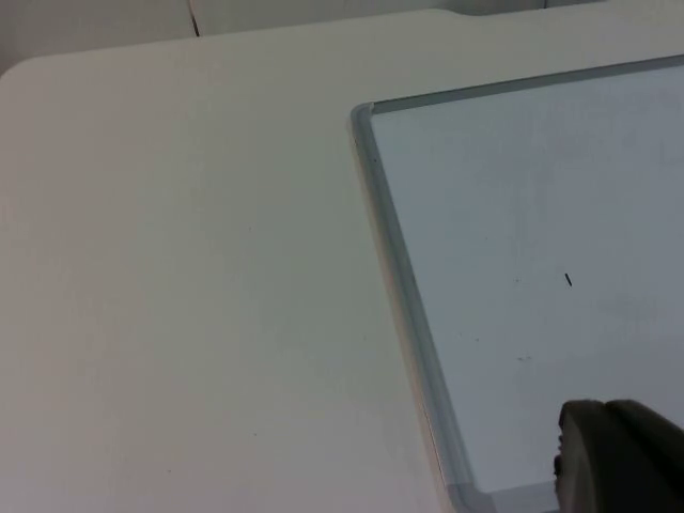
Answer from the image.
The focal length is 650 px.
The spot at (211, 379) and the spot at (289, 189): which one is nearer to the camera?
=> The spot at (211, 379)
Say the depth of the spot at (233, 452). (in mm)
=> 398 millimetres
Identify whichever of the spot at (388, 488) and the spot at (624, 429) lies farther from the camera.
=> The spot at (388, 488)
